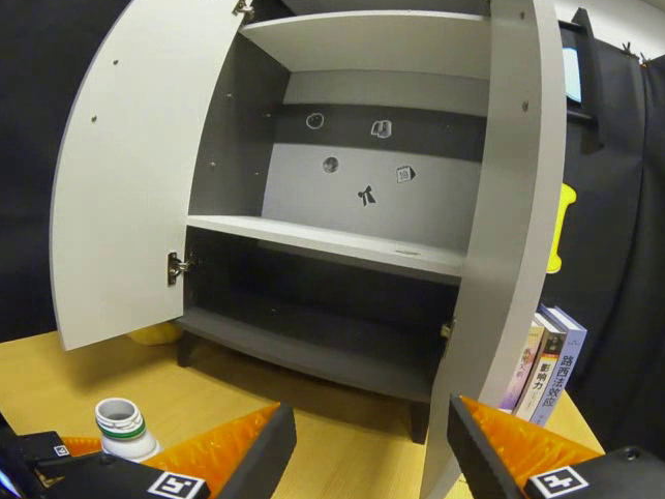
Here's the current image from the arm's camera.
More than 80 cm between the camera and pixel (88,244)? Reply YES or NO.
=> NO
What's the camera-distance offset of pixel (231,319) beyond pixel (431,31)? Round it. Reply in plain English.
=> Estimated 21 cm.
camera to pixel (595,142) distance pls
Round it. Reply in plain English.
=> I'd say 74 cm.
